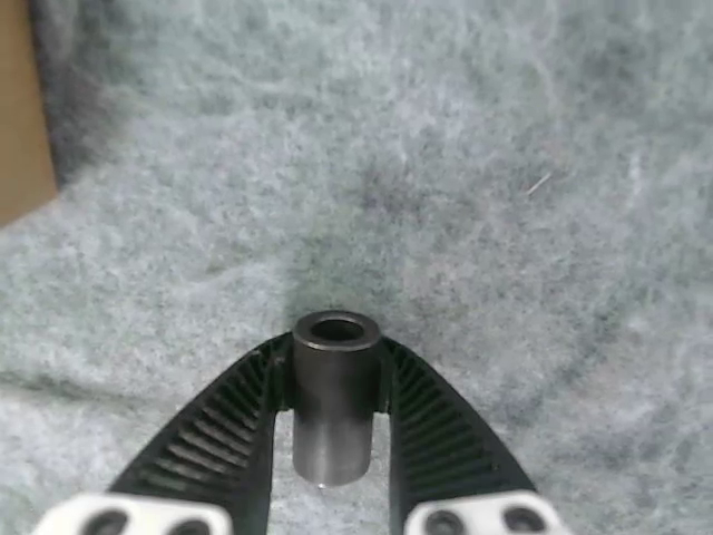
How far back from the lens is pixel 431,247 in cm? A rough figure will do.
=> 11cm
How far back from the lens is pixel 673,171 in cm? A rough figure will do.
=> 11cm
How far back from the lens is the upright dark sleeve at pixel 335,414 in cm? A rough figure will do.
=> 11cm
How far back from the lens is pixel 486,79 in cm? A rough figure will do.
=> 10cm
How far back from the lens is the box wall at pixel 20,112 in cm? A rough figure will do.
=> 10cm
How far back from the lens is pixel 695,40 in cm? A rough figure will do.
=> 10cm
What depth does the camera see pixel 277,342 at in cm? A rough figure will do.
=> 12cm
